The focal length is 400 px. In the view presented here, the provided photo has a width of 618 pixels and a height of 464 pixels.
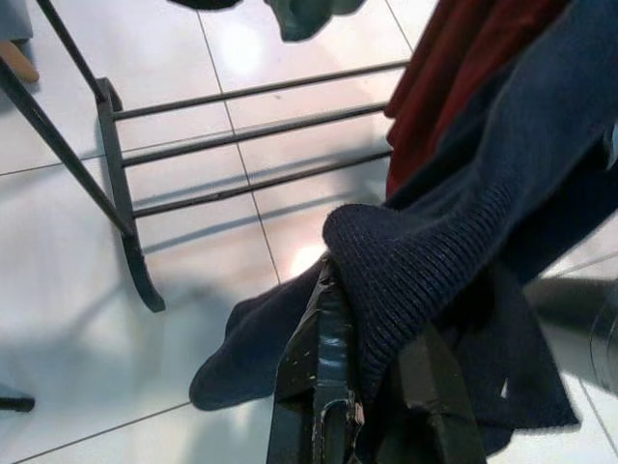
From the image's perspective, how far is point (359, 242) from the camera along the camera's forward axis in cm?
7.7

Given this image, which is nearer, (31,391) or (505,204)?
(505,204)

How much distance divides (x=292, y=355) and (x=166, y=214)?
721 millimetres

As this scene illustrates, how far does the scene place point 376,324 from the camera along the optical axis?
0.07 metres

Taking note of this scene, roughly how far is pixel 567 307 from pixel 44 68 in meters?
1.00

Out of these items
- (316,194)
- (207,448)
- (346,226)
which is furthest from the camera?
(316,194)

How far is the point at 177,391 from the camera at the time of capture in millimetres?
606

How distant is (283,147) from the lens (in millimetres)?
839

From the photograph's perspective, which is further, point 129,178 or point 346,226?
point 129,178

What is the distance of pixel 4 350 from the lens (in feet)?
1.93

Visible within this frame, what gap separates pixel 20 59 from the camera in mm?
744

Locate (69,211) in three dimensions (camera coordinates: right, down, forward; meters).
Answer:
(-0.434, -0.035, 0.697)

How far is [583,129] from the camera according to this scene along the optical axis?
0.10 m

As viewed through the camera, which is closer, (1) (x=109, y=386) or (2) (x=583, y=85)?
(2) (x=583, y=85)

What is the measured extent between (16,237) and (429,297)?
0.80 metres

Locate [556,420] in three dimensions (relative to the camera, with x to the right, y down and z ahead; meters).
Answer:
(0.068, 0.052, 0.107)

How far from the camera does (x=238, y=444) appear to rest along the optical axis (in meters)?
0.56

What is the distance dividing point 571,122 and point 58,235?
77.0cm

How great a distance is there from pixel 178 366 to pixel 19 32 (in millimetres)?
708

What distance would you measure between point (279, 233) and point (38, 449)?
48.9 cm

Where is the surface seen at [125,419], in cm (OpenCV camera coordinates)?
(-27.8, 28.2, 58.1)

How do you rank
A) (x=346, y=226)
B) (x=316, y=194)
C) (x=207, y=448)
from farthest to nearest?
(x=316, y=194), (x=207, y=448), (x=346, y=226)

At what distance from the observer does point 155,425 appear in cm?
57.9
